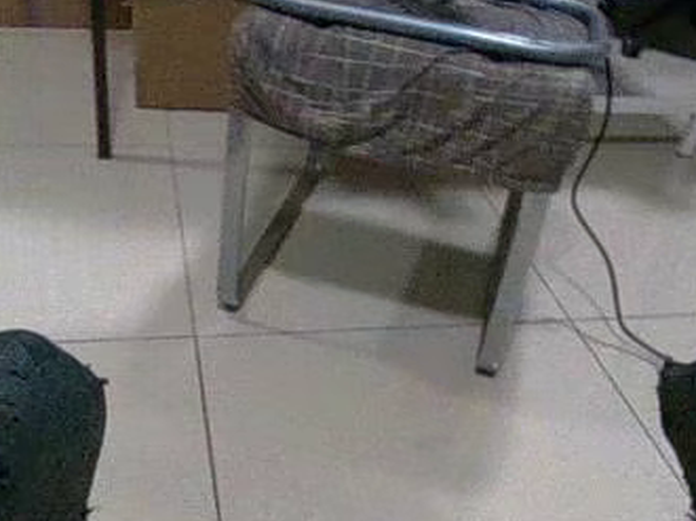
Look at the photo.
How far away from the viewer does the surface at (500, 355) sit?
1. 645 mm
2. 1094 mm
2
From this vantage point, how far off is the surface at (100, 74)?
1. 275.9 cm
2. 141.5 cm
2
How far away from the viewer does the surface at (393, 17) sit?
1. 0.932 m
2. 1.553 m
1
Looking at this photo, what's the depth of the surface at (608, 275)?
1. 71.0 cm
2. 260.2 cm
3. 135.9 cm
3
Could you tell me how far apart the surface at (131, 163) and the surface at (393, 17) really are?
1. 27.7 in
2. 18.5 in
1
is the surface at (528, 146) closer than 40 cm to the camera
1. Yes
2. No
2
